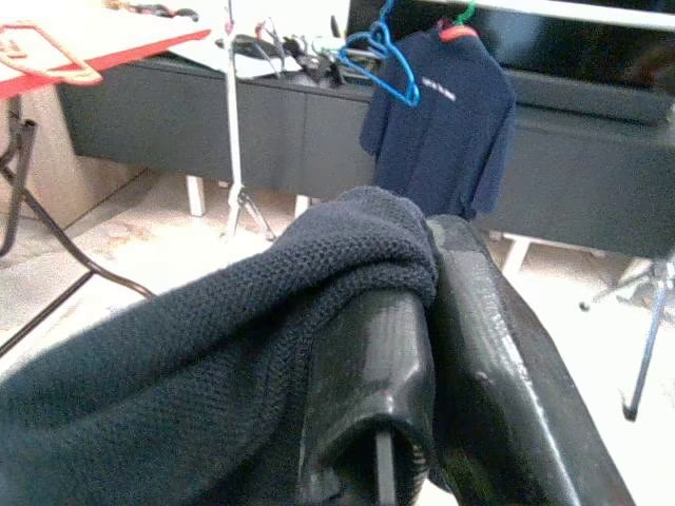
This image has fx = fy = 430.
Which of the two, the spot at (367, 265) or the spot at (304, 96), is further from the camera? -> spot at (304, 96)
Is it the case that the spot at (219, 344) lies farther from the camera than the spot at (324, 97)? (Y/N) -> N
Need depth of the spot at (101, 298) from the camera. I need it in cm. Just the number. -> 112.9
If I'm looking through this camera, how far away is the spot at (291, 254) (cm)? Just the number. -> 6.4
